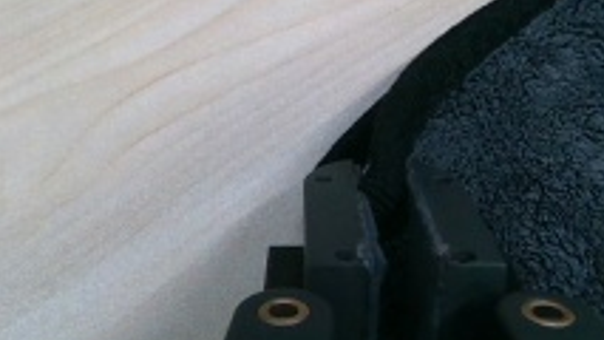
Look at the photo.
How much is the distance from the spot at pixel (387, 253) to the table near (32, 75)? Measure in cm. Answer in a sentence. In the real scene, the spot at pixel (387, 253) and the table near (32, 75) are separated by 8.6 centimeters, point to point.
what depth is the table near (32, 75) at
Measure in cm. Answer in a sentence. The table near (32, 75) appears at a camera distance of 13.2 centimeters.
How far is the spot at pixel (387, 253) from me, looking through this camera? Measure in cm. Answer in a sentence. The spot at pixel (387, 253) has a depth from the camera of 9.3 centimeters.
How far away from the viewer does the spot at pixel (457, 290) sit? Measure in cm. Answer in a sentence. The spot at pixel (457, 290) sits 7.4 centimeters from the camera.
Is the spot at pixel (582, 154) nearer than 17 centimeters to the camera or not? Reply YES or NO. YES
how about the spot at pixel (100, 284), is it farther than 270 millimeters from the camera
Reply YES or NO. NO
